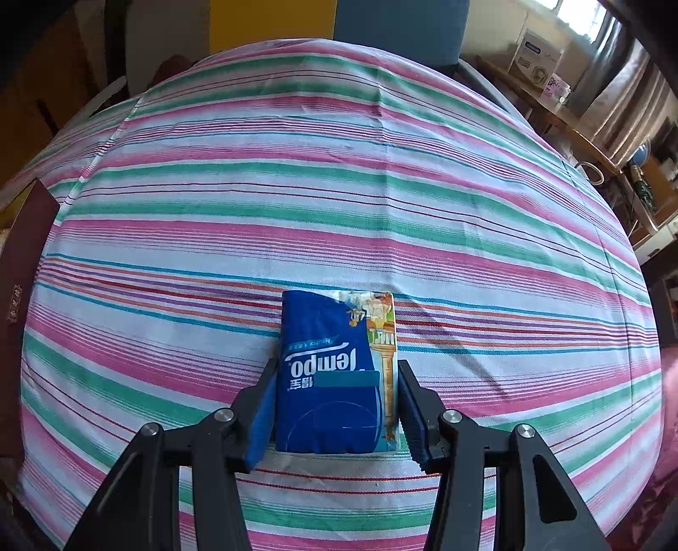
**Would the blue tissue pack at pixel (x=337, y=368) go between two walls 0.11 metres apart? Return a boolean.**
true

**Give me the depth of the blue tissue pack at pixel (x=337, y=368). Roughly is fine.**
around 11 centimetres

